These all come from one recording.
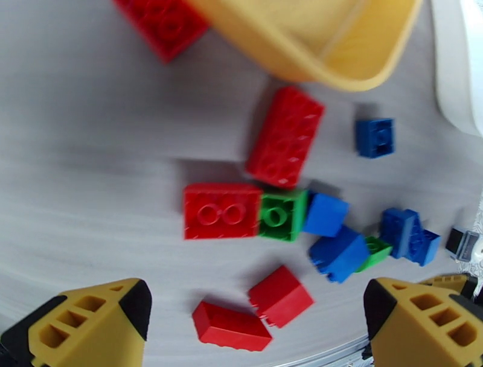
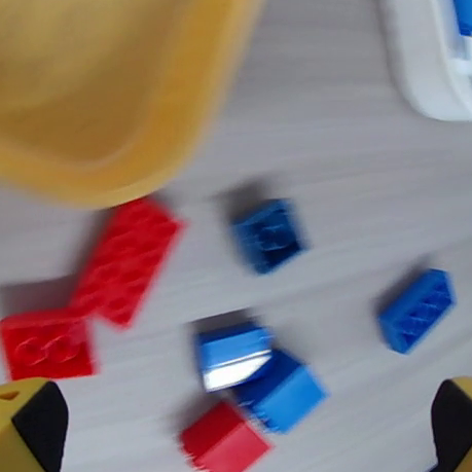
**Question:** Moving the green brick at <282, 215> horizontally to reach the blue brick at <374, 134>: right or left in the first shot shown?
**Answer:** Right

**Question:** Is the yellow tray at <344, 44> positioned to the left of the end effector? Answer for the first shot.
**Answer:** No

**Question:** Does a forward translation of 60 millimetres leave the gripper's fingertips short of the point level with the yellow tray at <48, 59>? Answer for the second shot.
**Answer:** Yes

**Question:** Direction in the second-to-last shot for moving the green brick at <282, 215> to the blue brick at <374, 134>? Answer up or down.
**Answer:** Up

